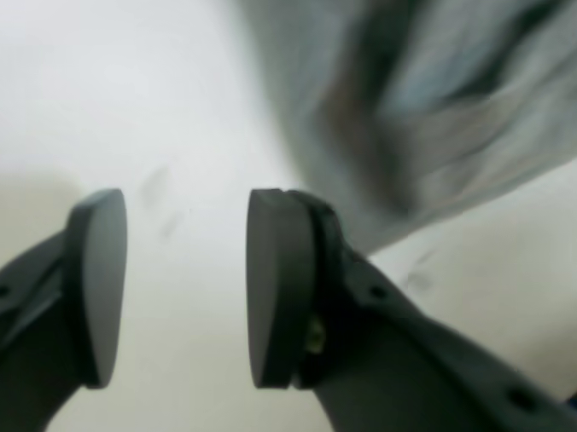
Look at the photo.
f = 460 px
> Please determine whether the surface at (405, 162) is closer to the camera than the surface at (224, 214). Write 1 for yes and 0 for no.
0
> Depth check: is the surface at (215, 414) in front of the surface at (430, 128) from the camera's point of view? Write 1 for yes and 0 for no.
1
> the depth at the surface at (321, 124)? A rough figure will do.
21 centimeters.
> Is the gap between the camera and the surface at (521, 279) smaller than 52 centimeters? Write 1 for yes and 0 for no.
1
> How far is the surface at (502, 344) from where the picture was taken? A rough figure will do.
24 centimeters.
